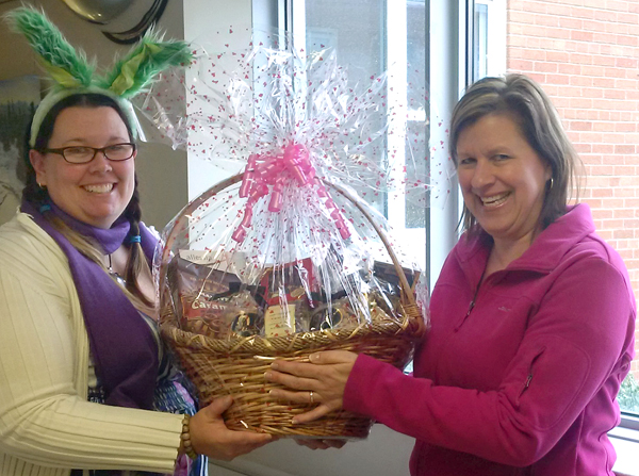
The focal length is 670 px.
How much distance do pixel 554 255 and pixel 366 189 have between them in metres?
0.39

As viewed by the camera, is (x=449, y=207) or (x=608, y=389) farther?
(x=449, y=207)

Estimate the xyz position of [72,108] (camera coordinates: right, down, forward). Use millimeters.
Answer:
(-494, -260, 1342)

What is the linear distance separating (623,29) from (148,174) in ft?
5.46

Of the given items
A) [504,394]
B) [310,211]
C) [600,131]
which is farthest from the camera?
[600,131]

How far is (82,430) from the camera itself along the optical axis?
3.67 ft

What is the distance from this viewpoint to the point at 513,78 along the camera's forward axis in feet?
4.02

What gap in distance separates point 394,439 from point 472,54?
120 centimetres

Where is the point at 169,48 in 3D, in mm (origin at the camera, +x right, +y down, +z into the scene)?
(-295, -374, 1322)

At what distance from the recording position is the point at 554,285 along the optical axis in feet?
3.52

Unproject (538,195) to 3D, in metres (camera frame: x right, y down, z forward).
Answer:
(0.39, -0.08, 1.20)

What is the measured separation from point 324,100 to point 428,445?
0.67m

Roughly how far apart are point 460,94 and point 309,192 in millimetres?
1021

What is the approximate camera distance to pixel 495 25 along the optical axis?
6.84 feet

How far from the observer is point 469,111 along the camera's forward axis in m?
1.23

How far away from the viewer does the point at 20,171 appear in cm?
215

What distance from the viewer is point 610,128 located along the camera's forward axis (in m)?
1.88

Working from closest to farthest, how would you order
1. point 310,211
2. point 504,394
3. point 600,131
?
1. point 504,394
2. point 310,211
3. point 600,131

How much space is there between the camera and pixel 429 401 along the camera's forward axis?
1072mm

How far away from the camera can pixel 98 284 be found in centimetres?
128

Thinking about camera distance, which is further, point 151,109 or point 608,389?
point 151,109

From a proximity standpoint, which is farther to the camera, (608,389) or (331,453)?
(331,453)

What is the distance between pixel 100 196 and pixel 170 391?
430 millimetres
